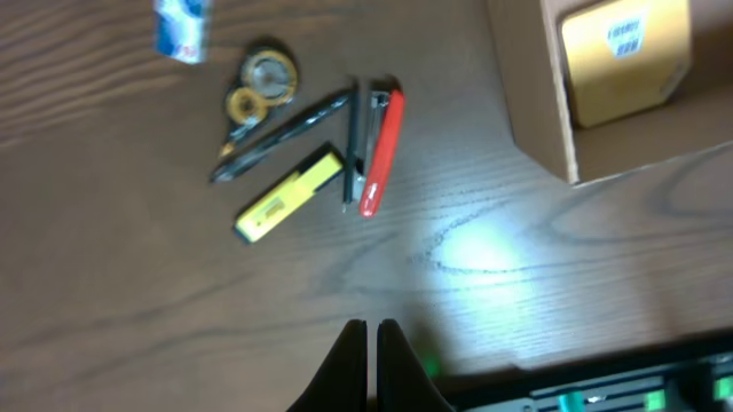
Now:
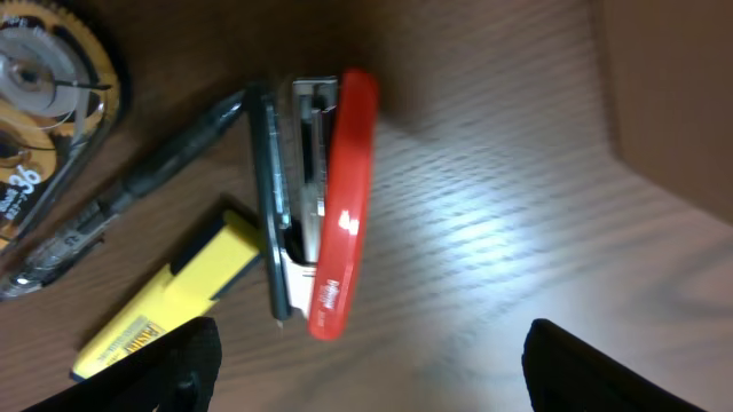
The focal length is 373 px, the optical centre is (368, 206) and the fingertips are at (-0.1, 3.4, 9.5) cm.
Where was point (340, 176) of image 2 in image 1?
[385, 133]
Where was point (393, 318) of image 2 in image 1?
[400, 220]
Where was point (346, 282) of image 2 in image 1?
[380, 185]
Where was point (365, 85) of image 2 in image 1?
[400, 97]
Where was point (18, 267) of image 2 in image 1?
[229, 163]
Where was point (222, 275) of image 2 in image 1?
[323, 177]
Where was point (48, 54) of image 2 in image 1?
[277, 71]
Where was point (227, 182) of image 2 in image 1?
[332, 135]
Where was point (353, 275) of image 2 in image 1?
[384, 182]
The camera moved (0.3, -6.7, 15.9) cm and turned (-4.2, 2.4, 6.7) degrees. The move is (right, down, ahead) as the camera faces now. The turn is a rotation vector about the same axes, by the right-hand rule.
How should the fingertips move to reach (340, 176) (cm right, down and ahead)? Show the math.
Same point in image 1: (385, 133)
Lens distortion: small
Without the rotation = (385, 133) rotated by (4.2, -2.4, -6.7) degrees = (359, 104)
Disparity in y = 104 − 176 = -72 px
Pixels from centre = 104 − 206 = -102 px
Depth = (focal length × move down − pixels from centre × move ahead) / disparity = (373 × (-6.7) − (-102) × 15.9) / (-72) = (-2499.1 − (-1621.8)) / (-72) = -877.3 / (-72) = 12.2 cm
Right of the camera = (x − centre x) × depth / focal length = (340 − 368) × 12.2 / 373 = -0.9 cm
Down from the camera = (y − centre y) × depth / focal length = (176 − 206) × 12.2 / 373 = -1.0 cm
From the fingertips = (right, down, depth) − fingertips = (-0.9, -1.0, 12.2) − (-0.1, 3.4, 9.5) = (-0.8, -4.4, 2.7) cm
Between the fingers? no
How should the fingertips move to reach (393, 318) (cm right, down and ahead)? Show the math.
Same point in image 1: (400, 220)
Lens distortion: small
Without the rotation = (400, 220) rotated by (4.2, -2.4, -6.7) degrees = (384, 190)
Disparity in y = 190 − 318 = -128 px
Pixels from centre = 190 − 206 = -16 px
Depth = (focal length × move down − pixels from centre × move ahead) / disparity = (373 × (-6.7) − (-16) × 15.9) / (-128) = (-2499.1 − (-254.4)) / (-128) = -2244.7 / (-128) = 17.5 cm
Right of the camera = (x − centre x) × depth / focal length = (393 − 368) × 17.5 / 373 = 1.2 cm
Down from the camera = (y − centre y) × depth / focal length = (318 − 206) × 17.5 / 373 = 5.3 cm
From the fingertips = (right, down, depth) − fingertips = (1.2, 5.3, 17.5) − (-0.1, 3.4, 9.5) = (1.3, 1.9, 8.0) cm
Between the fingers? no
